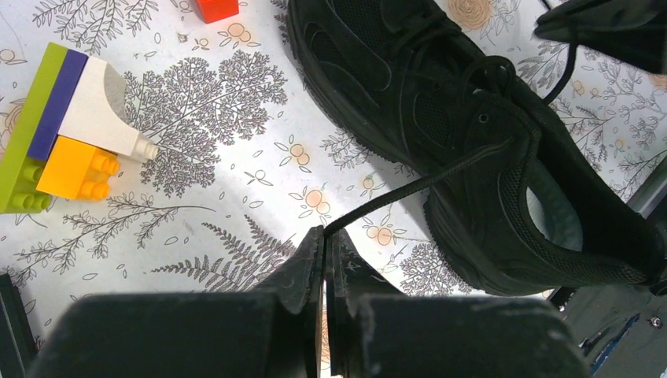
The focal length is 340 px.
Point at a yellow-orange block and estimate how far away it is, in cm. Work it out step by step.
Pixel: (79, 168)
Endpoints: (69, 198), (90, 145)
Span in the image = sqrt((90 - 69)^2 + (198 - 145)^2) = 57 px
Physical span: about 3.1 cm
Depth = focal length * physical span / span in the image = 340 * 3.1 / 57 = 18.5 cm
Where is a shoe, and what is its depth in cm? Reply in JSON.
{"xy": [432, 101], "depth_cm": 18.2}
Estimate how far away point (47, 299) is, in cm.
20.4
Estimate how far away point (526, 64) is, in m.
0.297
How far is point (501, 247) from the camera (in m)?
0.200
